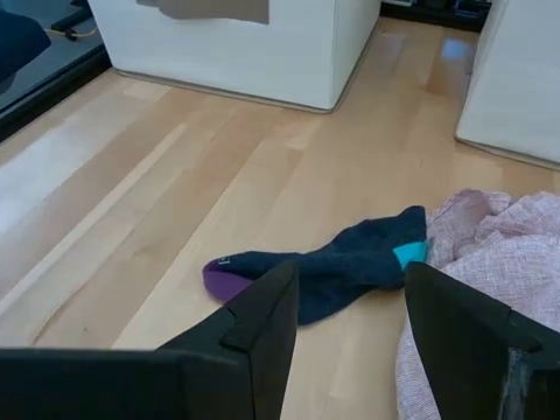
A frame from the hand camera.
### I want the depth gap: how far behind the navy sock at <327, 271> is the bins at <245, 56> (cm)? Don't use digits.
Fourteen centimetres

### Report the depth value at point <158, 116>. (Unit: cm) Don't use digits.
Forty-three centimetres

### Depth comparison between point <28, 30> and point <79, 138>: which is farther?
Point <28, 30>

